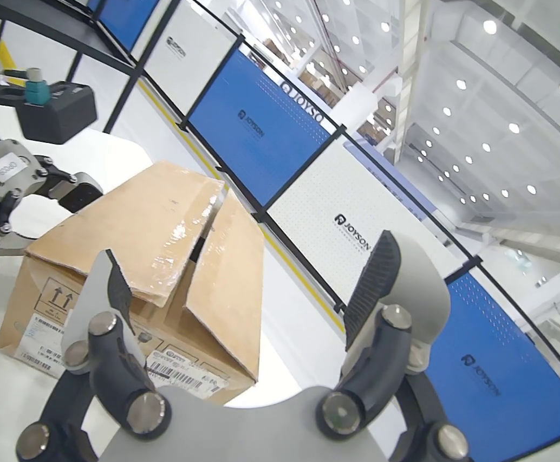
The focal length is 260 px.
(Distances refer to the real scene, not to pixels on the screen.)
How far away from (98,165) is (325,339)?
6.000 ft

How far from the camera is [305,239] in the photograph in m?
2.528

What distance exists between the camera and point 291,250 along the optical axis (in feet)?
8.496

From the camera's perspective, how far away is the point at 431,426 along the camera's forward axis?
0.236 feet

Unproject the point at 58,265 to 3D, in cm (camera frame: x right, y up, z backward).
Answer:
(-18.4, -3.0, -19.6)

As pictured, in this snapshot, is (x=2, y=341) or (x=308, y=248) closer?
(x=2, y=341)

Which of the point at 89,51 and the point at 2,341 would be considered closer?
the point at 2,341

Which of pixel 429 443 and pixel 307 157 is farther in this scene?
pixel 307 157

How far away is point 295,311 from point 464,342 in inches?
52.51

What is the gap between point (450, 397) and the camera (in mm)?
2127

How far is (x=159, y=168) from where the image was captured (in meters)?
0.402

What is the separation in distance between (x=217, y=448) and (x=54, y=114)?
26.2cm

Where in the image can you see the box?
(144, 241)

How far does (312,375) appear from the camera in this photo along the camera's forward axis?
159.3 cm

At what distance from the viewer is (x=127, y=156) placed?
2.158ft

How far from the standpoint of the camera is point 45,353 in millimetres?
248

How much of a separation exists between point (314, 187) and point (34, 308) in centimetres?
232.3

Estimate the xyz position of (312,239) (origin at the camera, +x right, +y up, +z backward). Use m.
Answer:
(0.262, -0.107, -2.504)
